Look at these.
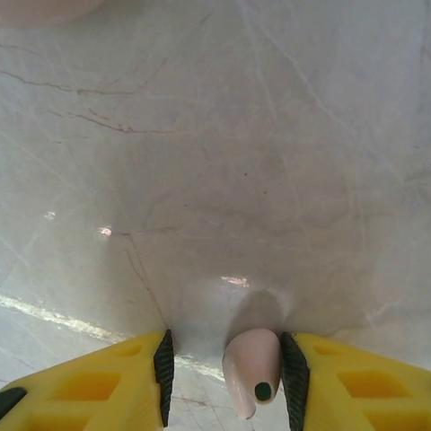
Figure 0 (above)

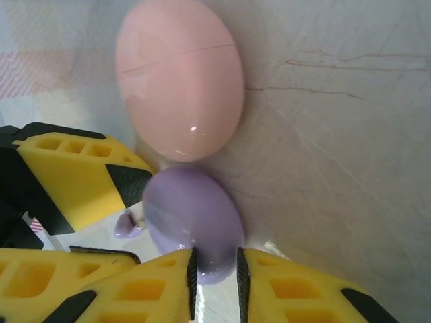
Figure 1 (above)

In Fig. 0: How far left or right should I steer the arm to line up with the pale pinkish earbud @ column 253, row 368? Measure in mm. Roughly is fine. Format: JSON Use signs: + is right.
{"right_mm": 6}
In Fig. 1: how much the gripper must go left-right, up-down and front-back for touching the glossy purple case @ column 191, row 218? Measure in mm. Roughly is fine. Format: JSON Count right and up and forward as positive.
{"right_mm": -9, "up_mm": 14, "forward_mm": 6}
